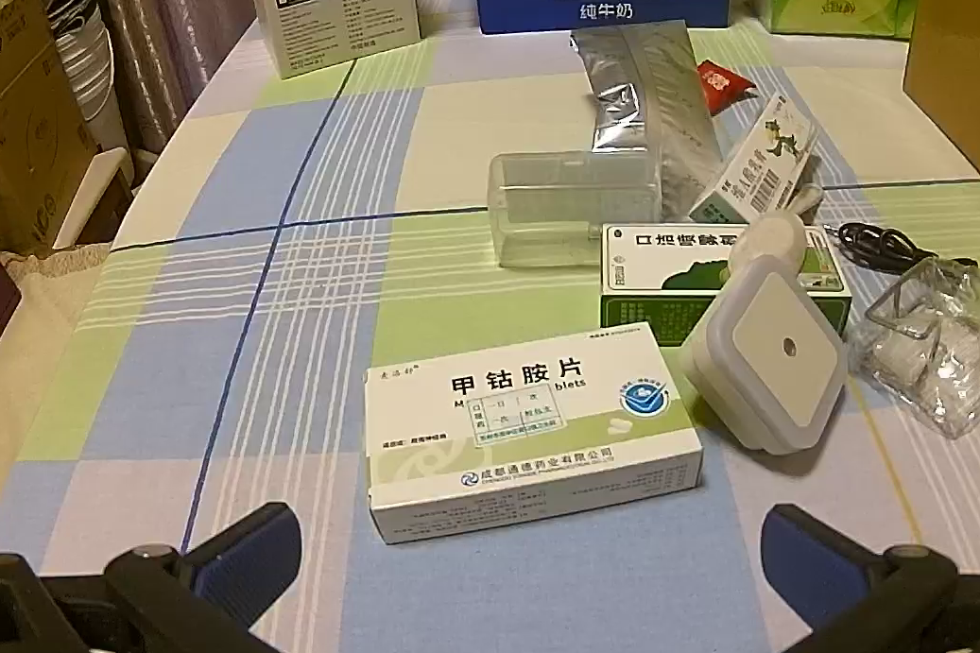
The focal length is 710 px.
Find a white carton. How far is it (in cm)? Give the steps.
Position in the image: (562, 423)
Edge pixels: (367, 458), (684, 405)
Size in the image = sqrt((684 - 367)^2 + (458 - 405)^2) = 321 px
True size: about 12.2 cm
Depth = focal length * true size / size in the image = 710 * 12.2 / 321 = 27.0 cm
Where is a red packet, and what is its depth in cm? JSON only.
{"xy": [725, 91], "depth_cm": 47.5}
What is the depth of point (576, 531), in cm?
25.8
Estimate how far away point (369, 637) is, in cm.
23.0
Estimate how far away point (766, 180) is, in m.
0.365
